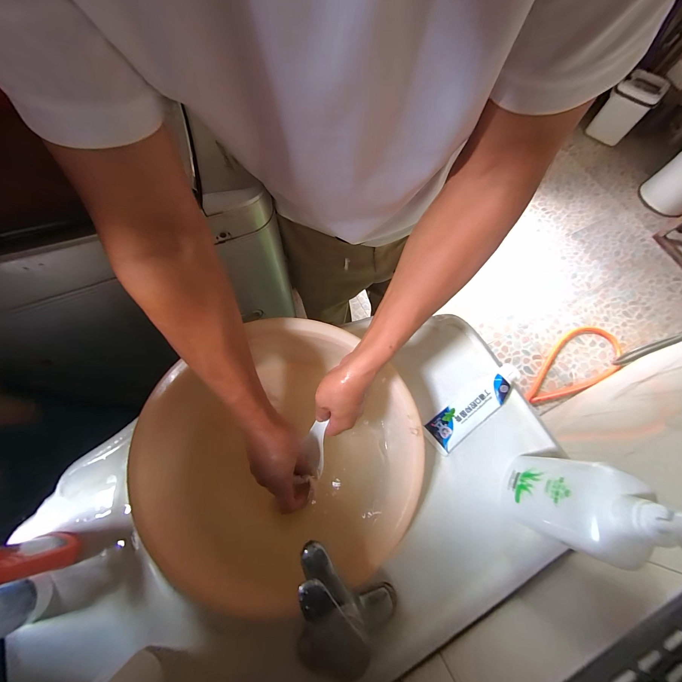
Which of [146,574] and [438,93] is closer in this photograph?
[438,93]

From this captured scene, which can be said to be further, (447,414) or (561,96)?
(447,414)

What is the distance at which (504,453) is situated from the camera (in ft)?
1.477

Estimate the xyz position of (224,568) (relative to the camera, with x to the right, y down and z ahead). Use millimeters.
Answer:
(-152, 297, 378)

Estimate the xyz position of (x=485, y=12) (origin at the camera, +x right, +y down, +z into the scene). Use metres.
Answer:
(0.077, -0.175, 0.153)

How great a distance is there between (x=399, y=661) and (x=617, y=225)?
2.230 metres

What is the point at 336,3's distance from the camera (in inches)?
5.93

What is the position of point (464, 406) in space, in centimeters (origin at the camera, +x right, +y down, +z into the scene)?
(19.3, 10.3, 45.3)

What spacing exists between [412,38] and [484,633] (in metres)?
0.577

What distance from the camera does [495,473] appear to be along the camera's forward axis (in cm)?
44.0

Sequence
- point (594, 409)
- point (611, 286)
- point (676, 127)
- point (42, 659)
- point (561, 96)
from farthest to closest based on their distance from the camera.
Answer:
point (676, 127), point (611, 286), point (594, 409), point (42, 659), point (561, 96)

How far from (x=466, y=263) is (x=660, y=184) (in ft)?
6.985

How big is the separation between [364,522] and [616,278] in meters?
1.851

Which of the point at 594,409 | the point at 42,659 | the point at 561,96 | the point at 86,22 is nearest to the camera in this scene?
the point at 86,22

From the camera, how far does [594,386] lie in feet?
4.155

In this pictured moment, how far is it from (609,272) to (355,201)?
1831 mm

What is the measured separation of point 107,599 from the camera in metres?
0.375

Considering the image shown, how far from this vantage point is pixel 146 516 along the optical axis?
34.4cm

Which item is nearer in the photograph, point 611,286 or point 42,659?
point 42,659

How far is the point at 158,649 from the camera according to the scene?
35.6 centimetres

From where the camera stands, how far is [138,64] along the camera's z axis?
174 mm

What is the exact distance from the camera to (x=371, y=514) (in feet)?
1.360

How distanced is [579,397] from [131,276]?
1.602 m
